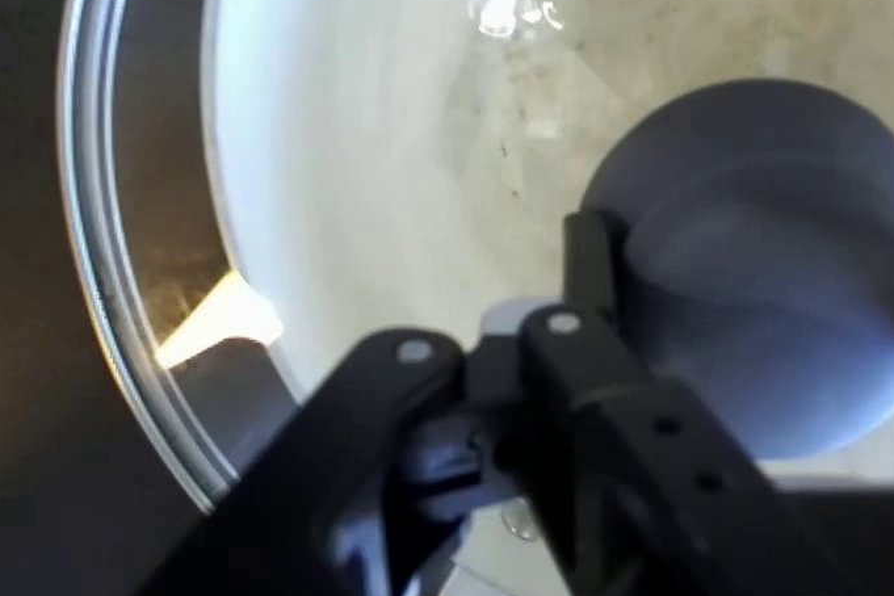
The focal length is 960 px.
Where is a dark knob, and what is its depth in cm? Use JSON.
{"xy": [777, 364], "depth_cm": 15.1}
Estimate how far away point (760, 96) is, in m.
0.174
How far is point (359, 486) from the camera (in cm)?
9.4
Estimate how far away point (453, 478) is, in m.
0.116
